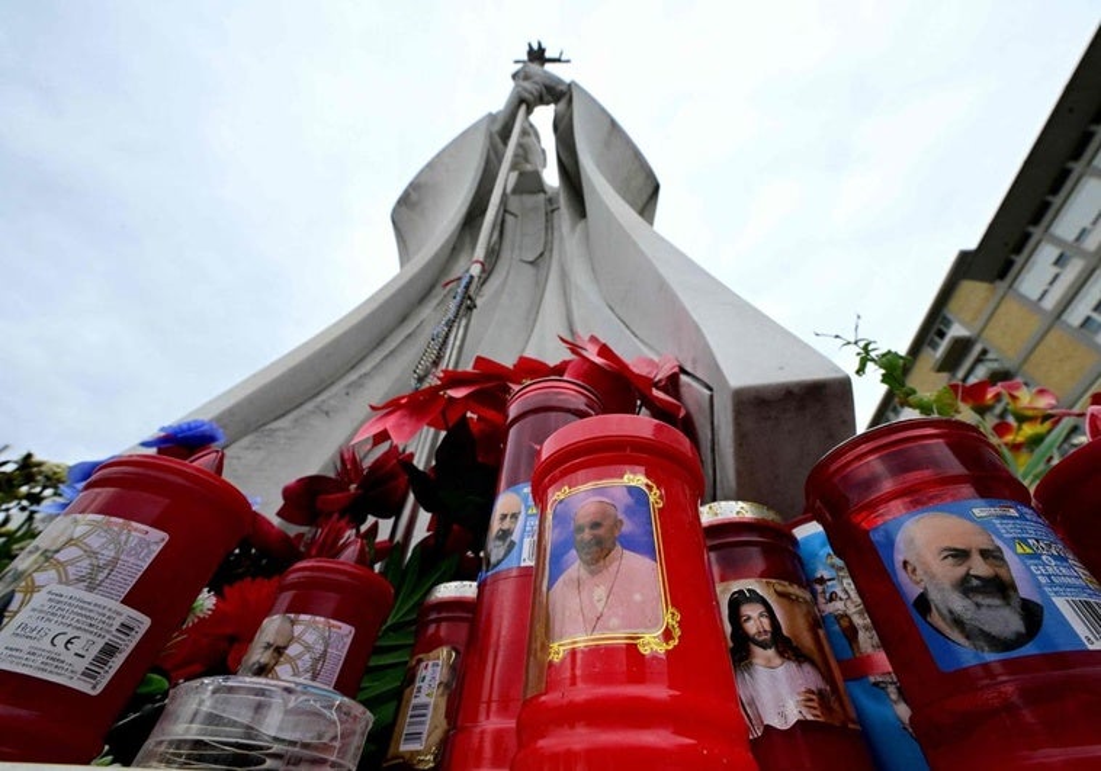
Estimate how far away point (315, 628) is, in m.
0.430
